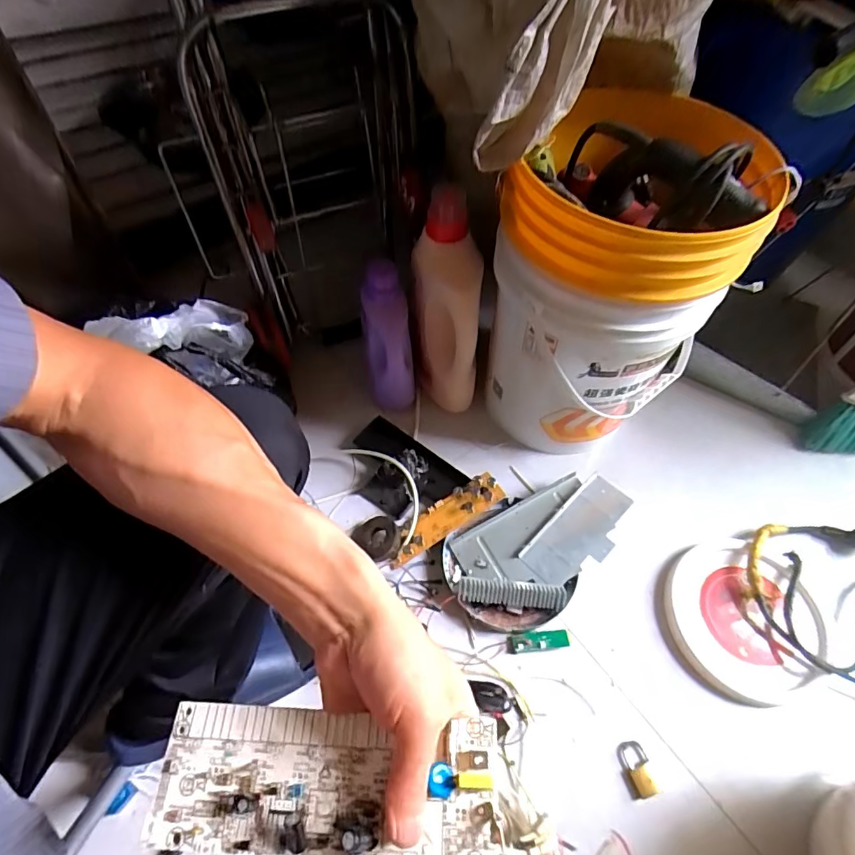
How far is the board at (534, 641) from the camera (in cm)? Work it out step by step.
Edge pixels: (506, 644), (569, 638)
True size ≈ 9.0 cm
Apparent size = √((569 - 506)² + (644 - 638)²) = 63 px
Focal length ≈ 500 px
Depth = focal length × true size / apparent size = 500 × 9.0 / 63 = 71.4 cm
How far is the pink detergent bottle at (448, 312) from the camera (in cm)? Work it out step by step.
Edge pixels: (448, 184), (447, 411)
True size ≈ 37.2 cm
Apparent size = √((448 - 447)² + (411 - 184)²) = 227 px
Depth = focal length × true size / apparent size = 500 × 37.2 / 227 = 81.9 cm
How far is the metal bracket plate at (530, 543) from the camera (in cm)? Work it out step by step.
Edge pixels: (457, 598), (632, 502)
True size ≈ 30.6 cm
Apparent size = √((632 - 457)² + (598 - 502)²) = 200 px
Depth = focal length × true size / apparent size = 500 × 30.6 / 200 = 76.5 cm
